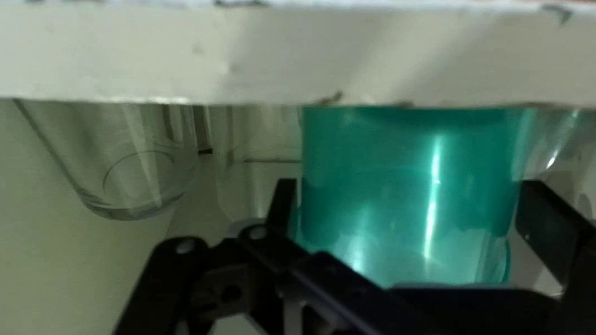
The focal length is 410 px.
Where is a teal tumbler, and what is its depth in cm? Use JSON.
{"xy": [412, 171], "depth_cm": 13.1}
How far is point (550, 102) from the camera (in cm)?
7.9
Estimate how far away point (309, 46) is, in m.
0.071
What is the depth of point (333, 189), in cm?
14.0
